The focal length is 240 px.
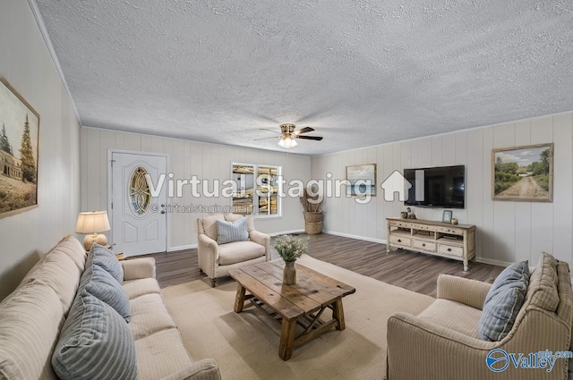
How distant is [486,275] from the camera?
3533 mm

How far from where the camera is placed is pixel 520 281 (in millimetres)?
1350

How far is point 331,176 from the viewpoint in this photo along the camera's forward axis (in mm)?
6637

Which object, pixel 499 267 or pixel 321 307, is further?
pixel 499 267

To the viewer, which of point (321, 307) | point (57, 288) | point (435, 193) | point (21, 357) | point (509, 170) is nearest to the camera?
point (21, 357)

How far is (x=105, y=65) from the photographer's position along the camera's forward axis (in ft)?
6.67

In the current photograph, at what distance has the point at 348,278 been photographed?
3.47 m

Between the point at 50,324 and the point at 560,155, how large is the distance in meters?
5.50

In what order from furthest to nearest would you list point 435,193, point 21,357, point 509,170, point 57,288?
1. point 435,193
2. point 509,170
3. point 57,288
4. point 21,357

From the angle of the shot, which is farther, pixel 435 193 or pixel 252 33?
pixel 435 193

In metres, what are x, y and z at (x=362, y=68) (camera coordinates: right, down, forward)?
(0.66, -1.07, 2.07)

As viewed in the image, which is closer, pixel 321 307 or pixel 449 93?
pixel 321 307

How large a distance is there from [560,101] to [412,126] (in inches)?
64.2

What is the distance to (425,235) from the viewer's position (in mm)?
4477

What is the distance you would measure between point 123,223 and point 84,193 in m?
0.78

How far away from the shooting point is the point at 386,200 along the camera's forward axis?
5410 millimetres

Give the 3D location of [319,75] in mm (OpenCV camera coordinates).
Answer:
(305, -1070, 2213)

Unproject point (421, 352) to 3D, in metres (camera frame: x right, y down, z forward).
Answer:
(0.74, 0.89, 1.29)

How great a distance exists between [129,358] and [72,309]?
368 millimetres

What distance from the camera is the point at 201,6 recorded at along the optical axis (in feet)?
4.58

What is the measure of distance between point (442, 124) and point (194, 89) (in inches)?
150

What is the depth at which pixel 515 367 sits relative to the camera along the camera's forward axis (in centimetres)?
105

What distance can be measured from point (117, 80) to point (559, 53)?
3.79m
